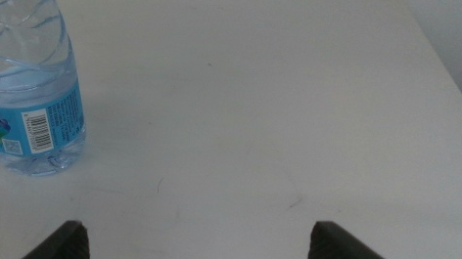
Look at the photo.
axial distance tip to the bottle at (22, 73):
14.2 cm
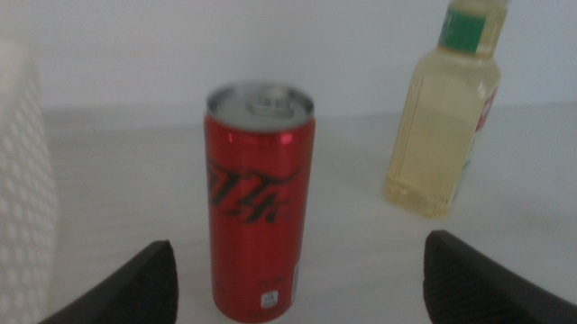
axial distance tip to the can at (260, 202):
8.3 cm
